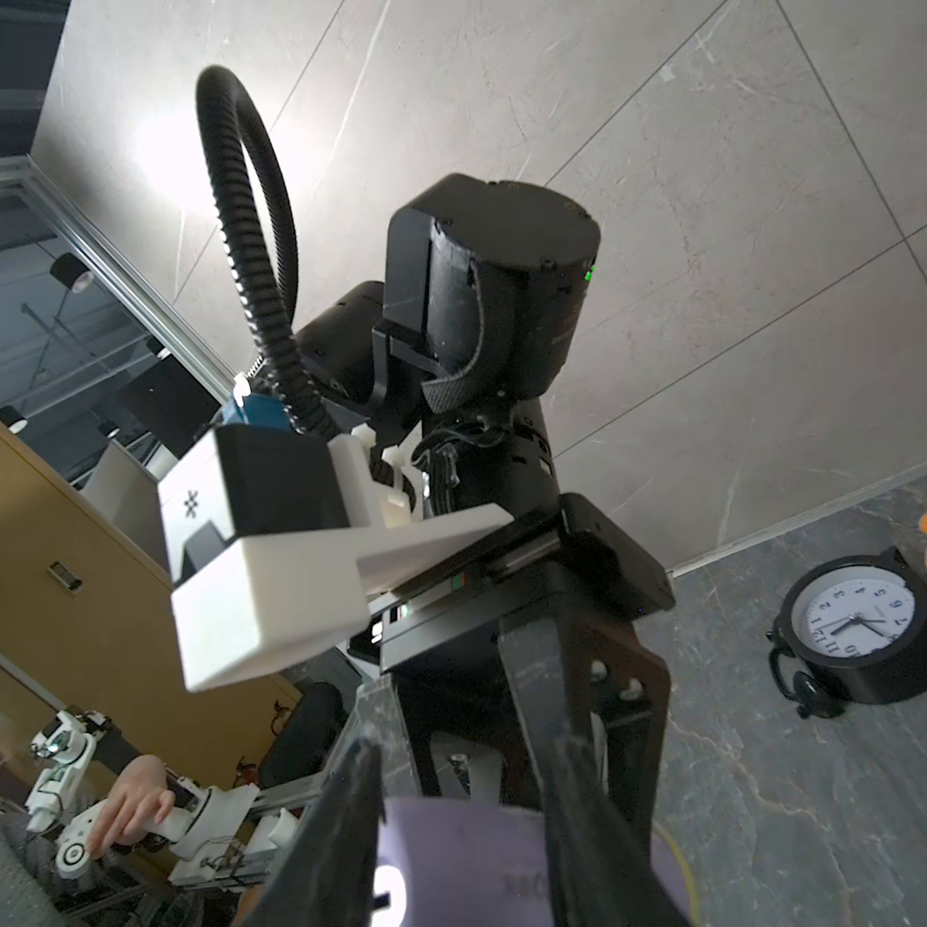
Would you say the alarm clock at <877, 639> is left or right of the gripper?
Right.
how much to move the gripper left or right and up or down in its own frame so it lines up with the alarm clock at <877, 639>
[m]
0.299m right, 0.189m down.
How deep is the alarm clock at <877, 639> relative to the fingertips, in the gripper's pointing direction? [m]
0.227m.
